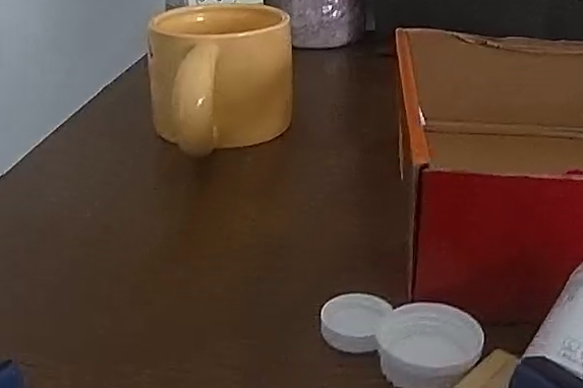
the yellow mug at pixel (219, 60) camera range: 456 mm.
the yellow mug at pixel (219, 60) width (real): 92 mm.
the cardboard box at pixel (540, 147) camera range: 475 mm.
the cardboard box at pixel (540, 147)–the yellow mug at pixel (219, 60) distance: 215 mm.
